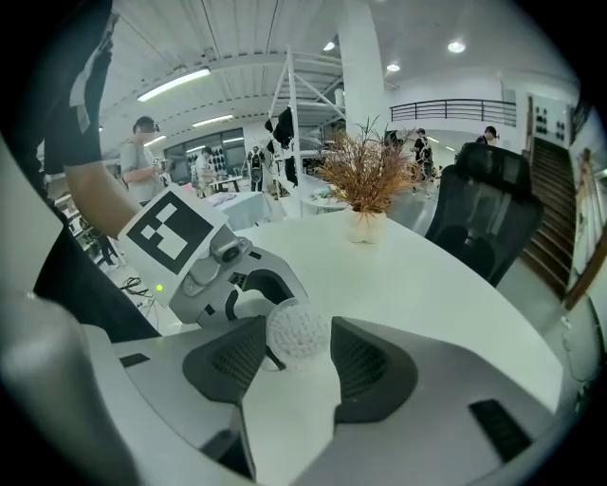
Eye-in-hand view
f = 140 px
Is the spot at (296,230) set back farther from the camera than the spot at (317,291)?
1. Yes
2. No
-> 1.
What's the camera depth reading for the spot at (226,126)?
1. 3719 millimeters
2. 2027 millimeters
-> 1.
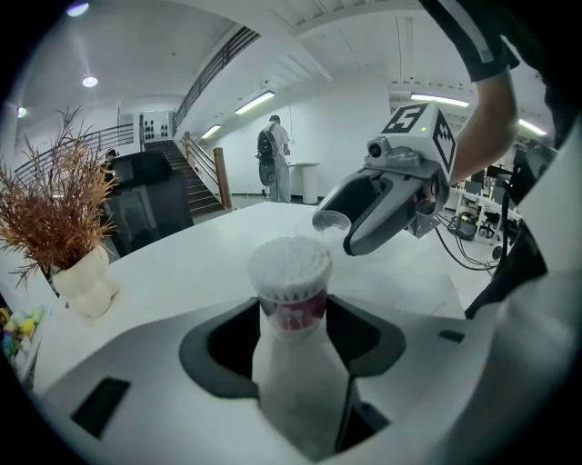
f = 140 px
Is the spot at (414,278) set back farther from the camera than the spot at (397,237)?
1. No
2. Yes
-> 1.
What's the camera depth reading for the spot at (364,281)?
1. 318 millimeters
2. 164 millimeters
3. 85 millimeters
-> 2.
